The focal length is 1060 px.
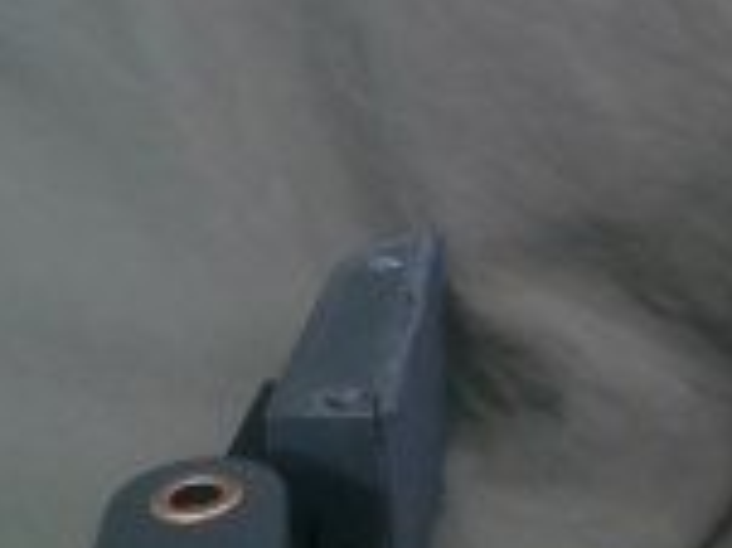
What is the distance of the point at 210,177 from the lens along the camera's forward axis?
0.413 ft

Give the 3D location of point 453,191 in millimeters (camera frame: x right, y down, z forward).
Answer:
(10, -9, 112)

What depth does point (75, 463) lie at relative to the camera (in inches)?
4.31

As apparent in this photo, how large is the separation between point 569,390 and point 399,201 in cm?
3.0

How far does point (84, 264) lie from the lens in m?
0.124

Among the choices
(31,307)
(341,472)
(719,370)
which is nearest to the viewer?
(341,472)

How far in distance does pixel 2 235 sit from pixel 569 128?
0.066m

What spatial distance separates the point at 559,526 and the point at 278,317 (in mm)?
38

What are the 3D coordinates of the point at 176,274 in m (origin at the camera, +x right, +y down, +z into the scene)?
(-0.020, 0.000, 0.120)

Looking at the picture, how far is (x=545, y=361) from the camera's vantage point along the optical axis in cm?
9.8

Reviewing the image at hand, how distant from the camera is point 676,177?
101mm

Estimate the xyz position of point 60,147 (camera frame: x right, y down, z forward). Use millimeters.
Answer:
(-36, -15, 134)

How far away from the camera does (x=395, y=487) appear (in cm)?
7.7

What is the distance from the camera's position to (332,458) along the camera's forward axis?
0.074 metres

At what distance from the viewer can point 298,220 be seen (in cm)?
11.9

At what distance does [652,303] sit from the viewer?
0.099 m

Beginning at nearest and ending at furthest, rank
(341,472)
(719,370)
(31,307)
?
(341,472) < (719,370) < (31,307)

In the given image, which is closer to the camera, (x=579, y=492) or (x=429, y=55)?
(x=579, y=492)

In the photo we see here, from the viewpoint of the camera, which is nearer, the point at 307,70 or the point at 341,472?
the point at 341,472

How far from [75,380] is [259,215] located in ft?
0.085

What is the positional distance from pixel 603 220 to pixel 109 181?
2.36 inches

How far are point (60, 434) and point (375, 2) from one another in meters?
0.061

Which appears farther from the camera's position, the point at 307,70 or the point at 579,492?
the point at 307,70
